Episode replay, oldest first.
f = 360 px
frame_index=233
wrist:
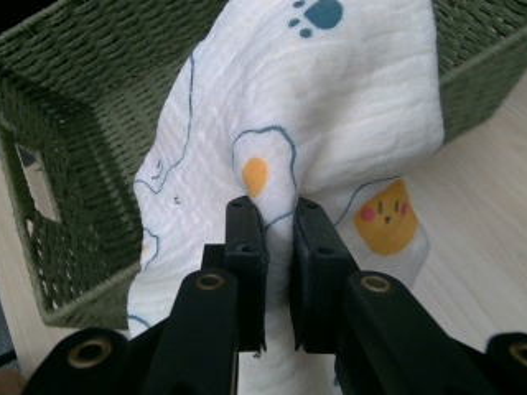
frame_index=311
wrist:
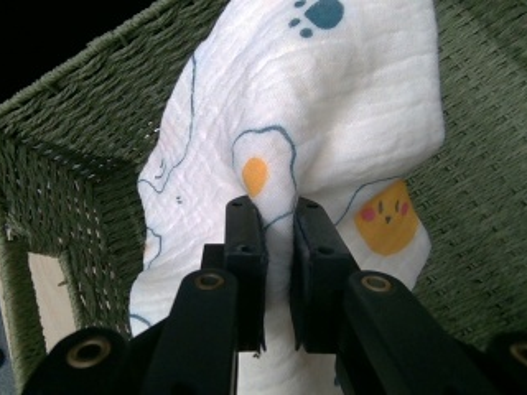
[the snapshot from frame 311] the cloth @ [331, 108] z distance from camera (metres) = 0.087
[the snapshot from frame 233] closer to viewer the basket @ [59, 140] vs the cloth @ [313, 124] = cloth
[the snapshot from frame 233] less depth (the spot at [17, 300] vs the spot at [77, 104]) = spot at [17, 300]
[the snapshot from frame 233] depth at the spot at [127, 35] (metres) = 0.359
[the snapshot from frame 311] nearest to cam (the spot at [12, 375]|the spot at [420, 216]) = spot at [420, 216]
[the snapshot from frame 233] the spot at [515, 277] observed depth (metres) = 0.296
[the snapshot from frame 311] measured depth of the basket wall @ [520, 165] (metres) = 0.252
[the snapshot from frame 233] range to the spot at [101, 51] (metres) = 0.357
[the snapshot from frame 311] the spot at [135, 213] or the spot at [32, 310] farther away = spot at [135, 213]
